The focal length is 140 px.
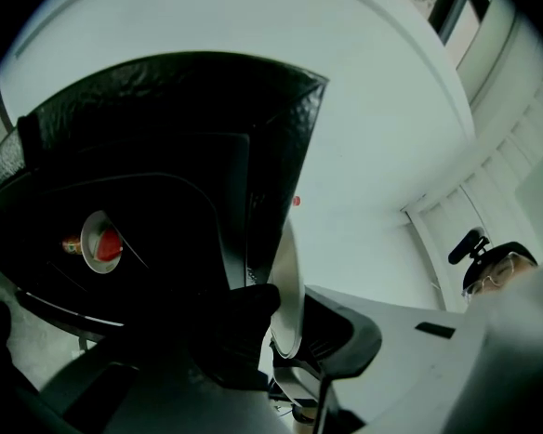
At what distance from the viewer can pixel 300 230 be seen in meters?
0.840

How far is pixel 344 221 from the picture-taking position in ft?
3.129

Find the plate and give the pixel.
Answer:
(286,271)

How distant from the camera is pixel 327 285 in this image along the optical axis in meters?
0.722

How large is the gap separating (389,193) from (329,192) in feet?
1.965

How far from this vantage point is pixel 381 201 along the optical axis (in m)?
0.924

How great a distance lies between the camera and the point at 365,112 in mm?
352

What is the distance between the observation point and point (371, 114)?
14.01 inches

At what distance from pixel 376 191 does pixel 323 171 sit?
0.529 metres

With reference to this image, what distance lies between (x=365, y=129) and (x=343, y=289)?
2.738 feet

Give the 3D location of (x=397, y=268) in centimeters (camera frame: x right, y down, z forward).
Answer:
(105.3, 43.1, 88.8)

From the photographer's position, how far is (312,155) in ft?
1.598

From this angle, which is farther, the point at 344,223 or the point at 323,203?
the point at 344,223

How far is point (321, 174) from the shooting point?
578mm

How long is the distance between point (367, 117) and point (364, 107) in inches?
1.90

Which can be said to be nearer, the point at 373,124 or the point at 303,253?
the point at 373,124

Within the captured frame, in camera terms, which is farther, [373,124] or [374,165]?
[374,165]

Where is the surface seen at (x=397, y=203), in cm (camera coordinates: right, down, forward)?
(117.7, -13.6, 103.7)
